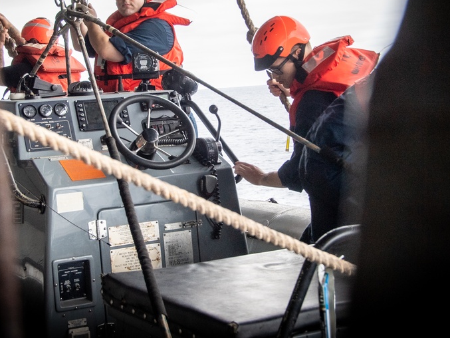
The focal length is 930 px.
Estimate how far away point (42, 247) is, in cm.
385.4
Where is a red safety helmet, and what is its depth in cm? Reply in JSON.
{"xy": [276, 40], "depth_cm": 412.2}
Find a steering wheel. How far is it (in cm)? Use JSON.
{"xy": [151, 136], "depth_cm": 397.3}
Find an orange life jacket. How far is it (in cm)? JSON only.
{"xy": [129, 24], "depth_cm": 481.6}
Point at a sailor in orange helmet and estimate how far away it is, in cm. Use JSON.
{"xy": [307, 96], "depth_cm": 397.3}
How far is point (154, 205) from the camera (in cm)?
405.8
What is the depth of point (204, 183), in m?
4.160
